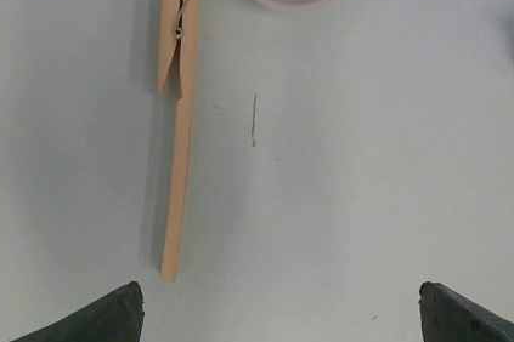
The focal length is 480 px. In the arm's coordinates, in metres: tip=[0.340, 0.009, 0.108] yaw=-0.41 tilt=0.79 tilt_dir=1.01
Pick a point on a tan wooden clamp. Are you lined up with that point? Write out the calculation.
Tan wooden clamp: at (179, 125)
Where the gripper would land if lowered straight down: (254, 252)
Error right in the image ≈ -0.035 m
Error up in the image ≈ 0.063 m
Image right, in the arm's axes = (cos(yaw), sin(yaw)) = (cos(-0.41), sin(-0.41)) = (0.917, -0.399)
Image up, in the arm's axes = (-sin(yaw), cos(yaw)) = (0.399, 0.917)
Move = error right × image right + error up × image up = -0.035 × (0.917, -0.399) + 0.063 × (0.399, 0.917) = (-0.007, 0.072) m
New position = tip + move = (0.340, 0.009) + (-0.007, 0.072) = (0.333, 0.081) m
Distance to move = √((-0.007)² + 0.072²) = 0.072 m
Lined up (within 0.02 m)? 0.072 ≥ 0.02, so no
